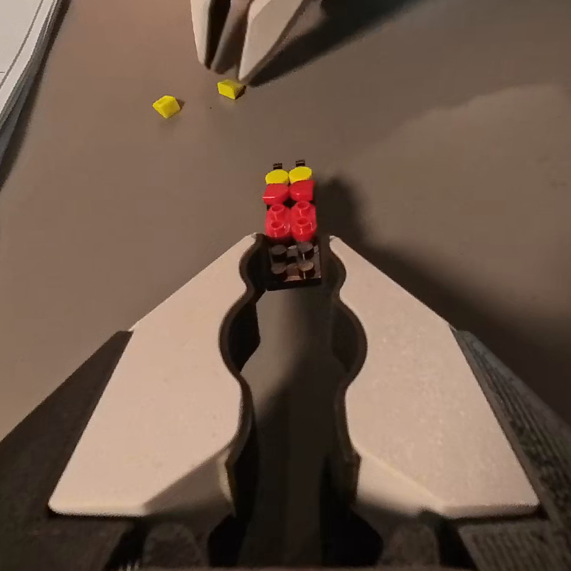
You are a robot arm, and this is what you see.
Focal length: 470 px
What distance is there between the surface at <318, 197> and the surface at <40, 40>? I need it in centimetres. Don't use digits. fifteen centimetres
Please tell me the depth of the surface at <318, 197> as seen from the camera. I need it in centimetres. Don't use digits. nineteen centimetres
Given 10 centimetres, is the surface at <40, 40> nearer the camera than that? Answer yes or no. no
is the surface at <27, 62> behind the surface at <160, 391> depth-wise
Answer yes or no. yes
Depth estimate for the surface at <397, 80>, please. I need it in centimetres. Don't use digits. twenty-one centimetres
depth from camera for the surface at <391, 148>
I need it in centimetres. Don't use digits. nineteen centimetres
Is the separation between the surface at <132, 474> and the camera under 3 centimetres? Answer yes or no. no
